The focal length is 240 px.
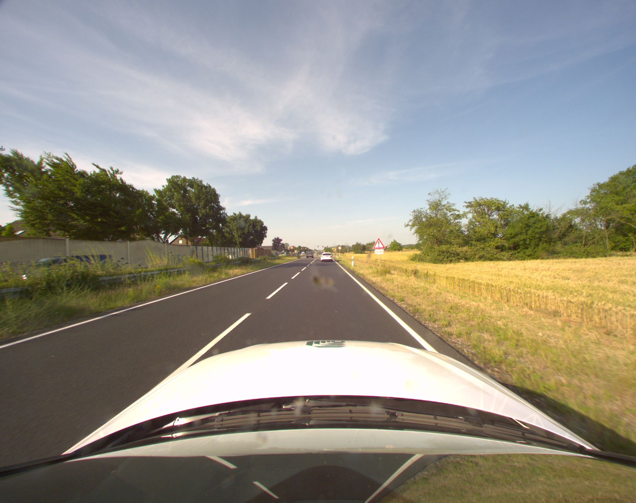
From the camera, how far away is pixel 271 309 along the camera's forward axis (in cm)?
645

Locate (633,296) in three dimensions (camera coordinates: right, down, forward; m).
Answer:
(9.05, 1.34, 6.92)

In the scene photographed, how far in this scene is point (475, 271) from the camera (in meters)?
15.9

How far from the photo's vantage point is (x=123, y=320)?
5.50 meters

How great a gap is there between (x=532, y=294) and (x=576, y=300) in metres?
1.40

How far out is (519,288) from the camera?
911 centimetres

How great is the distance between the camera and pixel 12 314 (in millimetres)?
5197

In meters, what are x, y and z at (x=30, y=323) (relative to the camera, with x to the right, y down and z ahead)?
(-6.61, 1.64, 5.39)

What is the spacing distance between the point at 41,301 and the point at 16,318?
57.4 inches

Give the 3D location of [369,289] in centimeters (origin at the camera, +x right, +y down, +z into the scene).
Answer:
(188, 155, 960)

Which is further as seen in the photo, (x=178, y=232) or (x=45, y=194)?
(x=178, y=232)

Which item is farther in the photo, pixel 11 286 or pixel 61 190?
pixel 61 190

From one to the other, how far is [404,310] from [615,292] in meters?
7.76

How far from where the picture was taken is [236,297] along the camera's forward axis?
8160mm

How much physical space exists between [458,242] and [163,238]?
42.3 metres

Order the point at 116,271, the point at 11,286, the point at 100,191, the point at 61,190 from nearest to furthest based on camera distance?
1. the point at 11,286
2. the point at 116,271
3. the point at 61,190
4. the point at 100,191

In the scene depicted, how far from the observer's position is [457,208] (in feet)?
79.5

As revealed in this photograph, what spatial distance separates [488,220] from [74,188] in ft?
148

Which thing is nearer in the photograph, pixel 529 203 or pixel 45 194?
pixel 45 194

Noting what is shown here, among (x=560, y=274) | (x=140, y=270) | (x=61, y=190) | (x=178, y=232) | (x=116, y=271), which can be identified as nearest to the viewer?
(x=116, y=271)

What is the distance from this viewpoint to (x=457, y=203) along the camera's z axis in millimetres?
26609

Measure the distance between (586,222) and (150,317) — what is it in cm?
4823

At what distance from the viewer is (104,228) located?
996 inches
